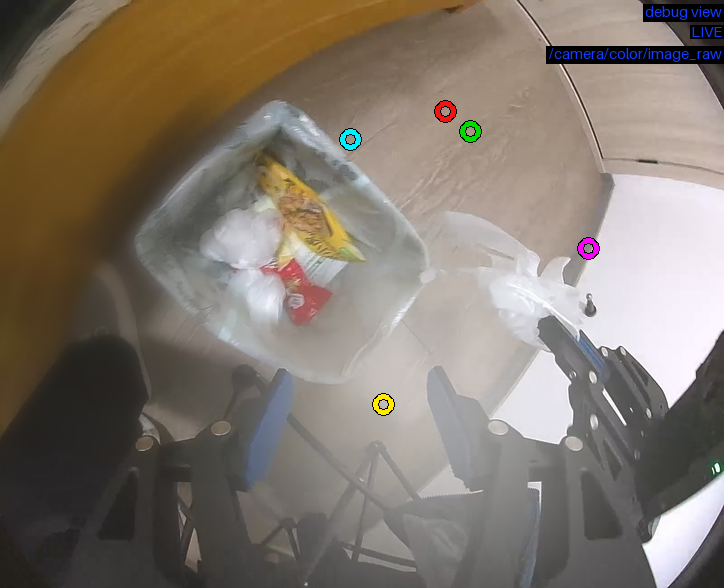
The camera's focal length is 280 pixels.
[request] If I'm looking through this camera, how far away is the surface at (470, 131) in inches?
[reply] 19.9 inches.
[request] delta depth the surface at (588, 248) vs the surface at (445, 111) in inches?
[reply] 12.7 inches.
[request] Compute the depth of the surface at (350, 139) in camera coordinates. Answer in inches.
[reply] 16.4 inches.
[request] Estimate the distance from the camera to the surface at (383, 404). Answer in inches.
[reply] 23.1 inches.
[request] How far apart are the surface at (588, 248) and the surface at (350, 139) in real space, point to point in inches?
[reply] 38.0 inches.
